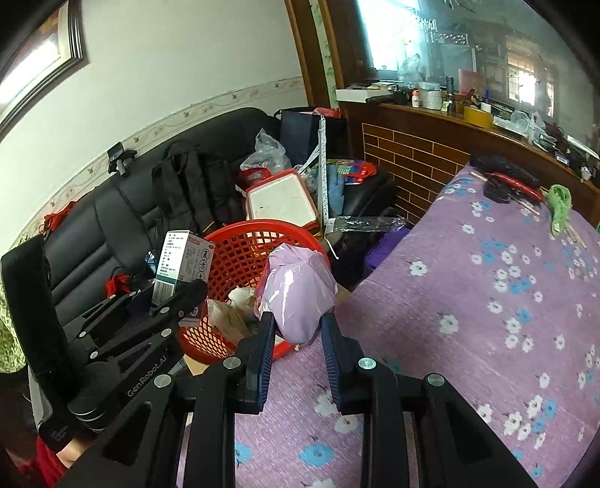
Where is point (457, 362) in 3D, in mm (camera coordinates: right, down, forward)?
(161, 102, 170)

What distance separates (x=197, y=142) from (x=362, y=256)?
3.015 feet

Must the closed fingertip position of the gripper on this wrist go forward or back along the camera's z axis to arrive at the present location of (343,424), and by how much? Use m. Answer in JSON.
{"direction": "forward", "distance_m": 0.029}

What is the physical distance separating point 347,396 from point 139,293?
0.18 metres

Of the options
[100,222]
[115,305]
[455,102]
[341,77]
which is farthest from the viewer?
[341,77]

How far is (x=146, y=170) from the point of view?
0.82m

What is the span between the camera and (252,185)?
0.90 m

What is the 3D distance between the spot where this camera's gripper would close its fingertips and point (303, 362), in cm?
10.2

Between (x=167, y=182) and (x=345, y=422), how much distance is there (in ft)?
2.71

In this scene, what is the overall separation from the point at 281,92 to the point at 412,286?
58.00 inches

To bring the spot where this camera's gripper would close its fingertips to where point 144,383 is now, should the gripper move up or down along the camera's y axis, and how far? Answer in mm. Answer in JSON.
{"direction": "down", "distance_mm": 29}

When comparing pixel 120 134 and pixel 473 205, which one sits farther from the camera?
pixel 120 134

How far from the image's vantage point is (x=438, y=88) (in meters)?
0.56

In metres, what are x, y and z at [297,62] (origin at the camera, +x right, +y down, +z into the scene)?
(0.013, -1.312, 1.116)

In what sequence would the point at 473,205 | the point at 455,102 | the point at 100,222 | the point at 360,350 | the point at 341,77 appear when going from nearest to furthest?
1. the point at 360,350
2. the point at 473,205
3. the point at 455,102
4. the point at 100,222
5. the point at 341,77

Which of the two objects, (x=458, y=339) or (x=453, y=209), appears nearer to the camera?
(x=458, y=339)

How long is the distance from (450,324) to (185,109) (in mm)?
1372

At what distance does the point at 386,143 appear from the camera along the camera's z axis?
0.87m

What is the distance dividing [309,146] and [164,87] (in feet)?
2.83

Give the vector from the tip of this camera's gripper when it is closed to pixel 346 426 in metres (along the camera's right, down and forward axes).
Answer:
(0.043, 0.107, 0.028)

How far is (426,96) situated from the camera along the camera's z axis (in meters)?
0.60

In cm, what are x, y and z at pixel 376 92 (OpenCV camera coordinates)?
(34.1, -70.4, 73.9)

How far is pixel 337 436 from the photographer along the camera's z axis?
152mm

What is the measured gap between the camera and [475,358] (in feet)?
0.54

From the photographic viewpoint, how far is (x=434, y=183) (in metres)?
0.76

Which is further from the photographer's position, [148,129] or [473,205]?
[148,129]

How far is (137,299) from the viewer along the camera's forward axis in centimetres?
15.9
